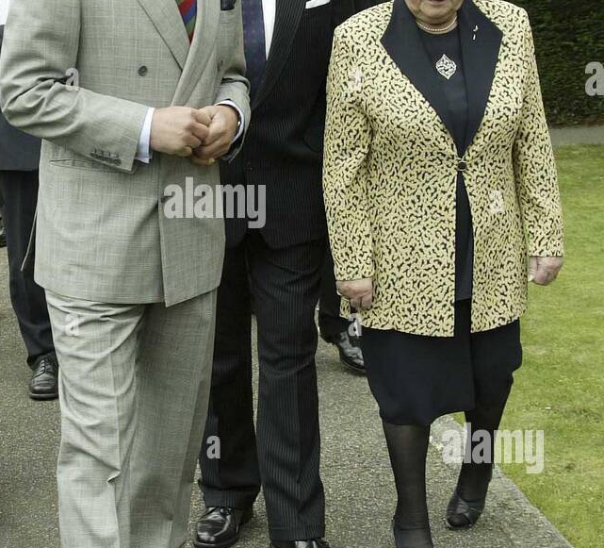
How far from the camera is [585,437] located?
625cm

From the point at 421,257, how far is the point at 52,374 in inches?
109

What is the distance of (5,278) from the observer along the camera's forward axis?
30.9 feet

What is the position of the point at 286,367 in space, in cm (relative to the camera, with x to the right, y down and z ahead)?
(-5, 31, 493)

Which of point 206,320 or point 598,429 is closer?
point 206,320

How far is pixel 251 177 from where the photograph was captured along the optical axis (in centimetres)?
484

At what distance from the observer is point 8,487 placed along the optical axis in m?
5.71

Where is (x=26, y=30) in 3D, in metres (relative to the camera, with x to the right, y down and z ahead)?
(-0.74, -0.66, 3.88)

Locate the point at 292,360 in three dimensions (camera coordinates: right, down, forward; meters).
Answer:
(-0.03, 0.29, 4.92)

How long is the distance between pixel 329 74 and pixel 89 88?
1051 millimetres

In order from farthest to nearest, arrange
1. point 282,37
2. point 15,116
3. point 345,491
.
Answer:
1. point 345,491
2. point 282,37
3. point 15,116

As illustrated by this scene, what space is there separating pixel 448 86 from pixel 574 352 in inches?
122

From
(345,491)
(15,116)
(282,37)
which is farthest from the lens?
(345,491)

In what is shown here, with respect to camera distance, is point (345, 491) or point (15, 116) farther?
point (345, 491)

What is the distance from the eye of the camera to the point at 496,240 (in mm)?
4815

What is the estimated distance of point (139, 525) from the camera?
4423 mm

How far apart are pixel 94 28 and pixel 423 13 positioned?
1.21 meters

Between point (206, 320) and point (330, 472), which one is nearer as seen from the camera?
point (206, 320)

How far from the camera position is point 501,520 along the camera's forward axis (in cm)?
538

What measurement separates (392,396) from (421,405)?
102 mm

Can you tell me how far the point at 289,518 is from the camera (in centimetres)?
489

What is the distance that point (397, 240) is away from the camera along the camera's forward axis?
4.78m

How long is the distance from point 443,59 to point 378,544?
1.71 m
